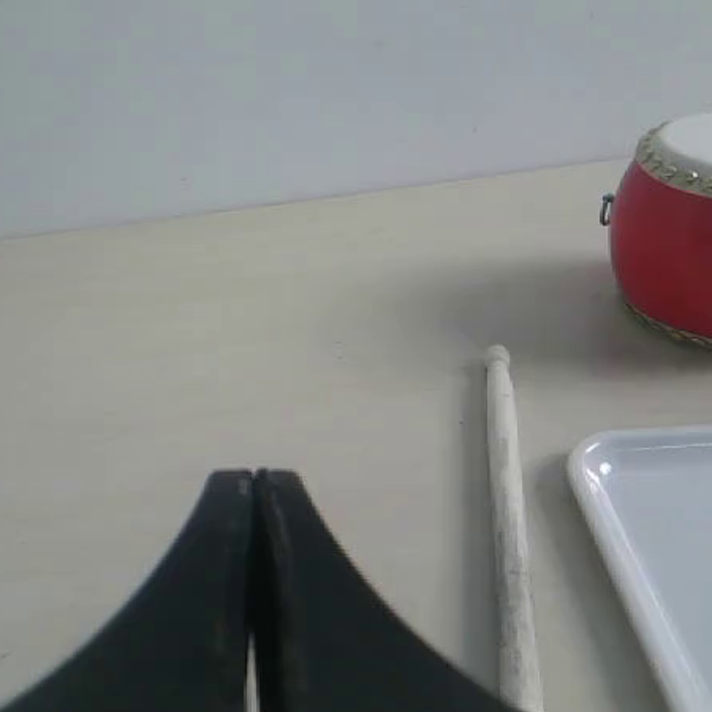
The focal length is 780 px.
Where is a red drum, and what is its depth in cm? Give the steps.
Pixel: (698, 230)
Endpoints: (681, 119), (681, 337)
Span in pixels = 337 - 119 = 218 px
True span ~ 12.1 cm
Depth = focal length * true span / span in pixels = 780 * 12.1 / 218 = 43.3 cm
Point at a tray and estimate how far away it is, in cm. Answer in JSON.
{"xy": [660, 568], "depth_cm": 32.1}
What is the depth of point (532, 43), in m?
0.614
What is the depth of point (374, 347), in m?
0.478
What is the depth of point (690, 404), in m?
0.404
